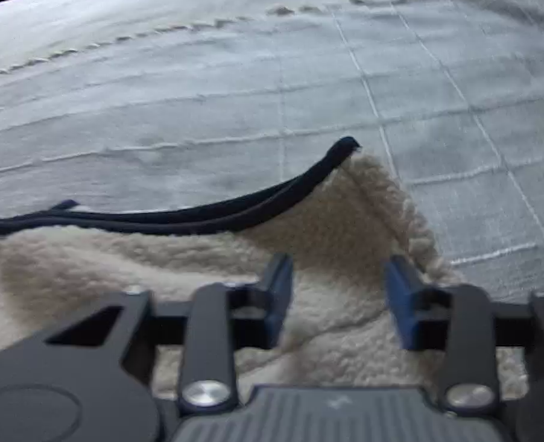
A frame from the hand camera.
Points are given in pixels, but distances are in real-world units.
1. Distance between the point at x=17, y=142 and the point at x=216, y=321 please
That's roughly 40.1cm.
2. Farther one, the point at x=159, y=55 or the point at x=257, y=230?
I think the point at x=159, y=55.
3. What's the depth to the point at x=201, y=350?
Somewhere near 7.5cm.
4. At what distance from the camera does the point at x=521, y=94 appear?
About 30.4cm.
